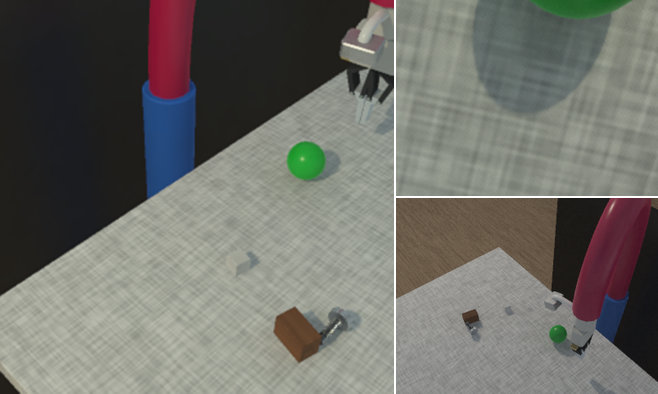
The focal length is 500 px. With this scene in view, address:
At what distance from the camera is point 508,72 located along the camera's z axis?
0.221m

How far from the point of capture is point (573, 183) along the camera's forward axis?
0.787 ft

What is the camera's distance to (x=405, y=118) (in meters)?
0.221

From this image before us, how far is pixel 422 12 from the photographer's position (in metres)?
0.209

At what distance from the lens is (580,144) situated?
0.771 ft

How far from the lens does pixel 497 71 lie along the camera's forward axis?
0.221m
